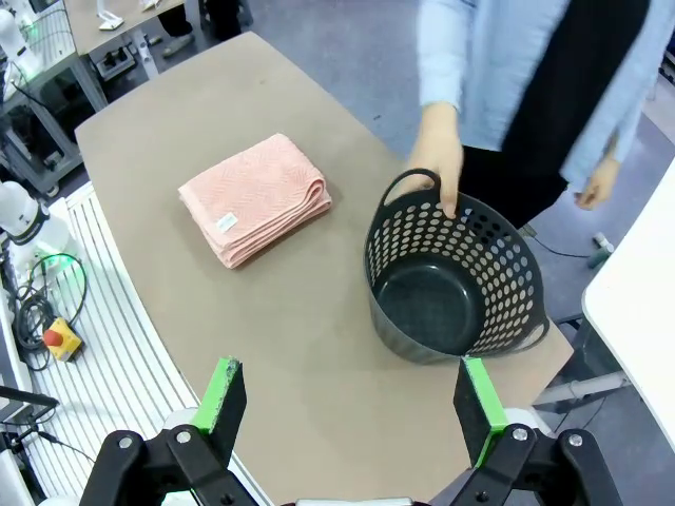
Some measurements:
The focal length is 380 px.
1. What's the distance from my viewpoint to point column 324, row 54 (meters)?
2.208 m.
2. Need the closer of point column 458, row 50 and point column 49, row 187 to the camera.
Point column 458, row 50.
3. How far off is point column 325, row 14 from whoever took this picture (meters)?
That's 2.415 m.
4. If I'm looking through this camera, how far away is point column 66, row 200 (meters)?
Point column 66, row 200 sits about 0.925 m away.
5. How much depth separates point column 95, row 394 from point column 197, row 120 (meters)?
It's 0.124 m farther away.
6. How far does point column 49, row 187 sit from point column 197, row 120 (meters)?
About 1.696 m apart.
